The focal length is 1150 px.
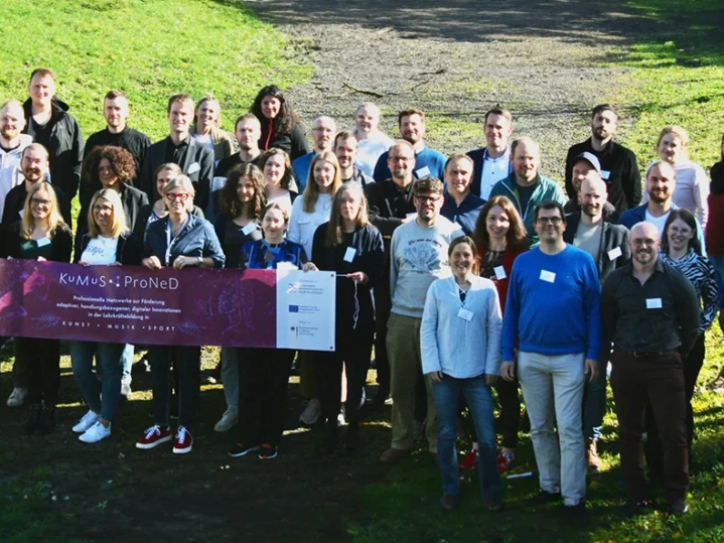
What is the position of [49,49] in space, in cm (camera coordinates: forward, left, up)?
(2428, 664, 472)

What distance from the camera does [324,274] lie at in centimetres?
882

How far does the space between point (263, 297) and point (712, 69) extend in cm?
2031

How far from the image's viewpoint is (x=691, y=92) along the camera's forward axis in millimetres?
24184

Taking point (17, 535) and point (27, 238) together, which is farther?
point (27, 238)

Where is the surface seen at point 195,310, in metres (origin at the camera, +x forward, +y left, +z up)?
(9.13, 1.32, -0.31)

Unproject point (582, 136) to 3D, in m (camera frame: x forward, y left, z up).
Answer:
(20.84, -3.94, 2.42)

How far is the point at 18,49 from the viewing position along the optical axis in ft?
76.8

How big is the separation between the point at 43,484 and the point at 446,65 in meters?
21.1

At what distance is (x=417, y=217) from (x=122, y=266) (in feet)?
7.98

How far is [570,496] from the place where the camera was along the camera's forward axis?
7772 millimetres

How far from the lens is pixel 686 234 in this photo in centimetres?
787

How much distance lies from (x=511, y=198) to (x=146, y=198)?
3.17 metres

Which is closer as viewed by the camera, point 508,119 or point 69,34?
point 508,119

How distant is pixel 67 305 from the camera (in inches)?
367

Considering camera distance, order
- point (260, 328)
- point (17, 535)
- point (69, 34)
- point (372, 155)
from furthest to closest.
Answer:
point (69, 34) → point (372, 155) → point (260, 328) → point (17, 535)

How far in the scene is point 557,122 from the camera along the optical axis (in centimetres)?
2212

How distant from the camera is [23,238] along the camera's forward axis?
940 cm

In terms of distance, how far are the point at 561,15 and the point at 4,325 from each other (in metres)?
28.8

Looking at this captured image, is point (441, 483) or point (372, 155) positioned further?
point (372, 155)

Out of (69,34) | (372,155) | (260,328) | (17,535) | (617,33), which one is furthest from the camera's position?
(617,33)

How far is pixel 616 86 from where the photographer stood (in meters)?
25.3

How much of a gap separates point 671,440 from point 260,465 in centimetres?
311
